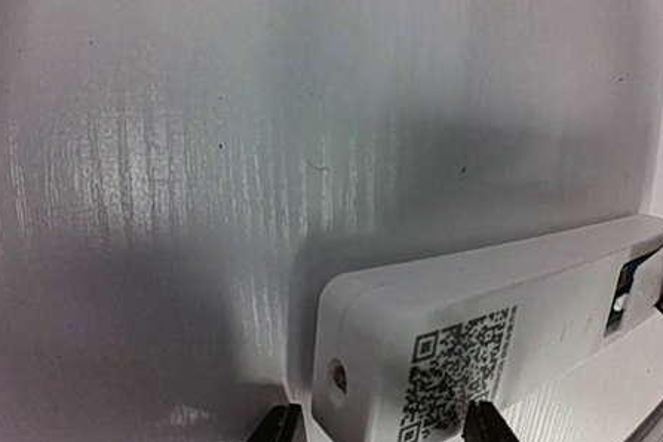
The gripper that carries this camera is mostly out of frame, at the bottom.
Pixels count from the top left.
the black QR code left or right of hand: right
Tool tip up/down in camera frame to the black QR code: up
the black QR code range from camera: 9.1 centimetres
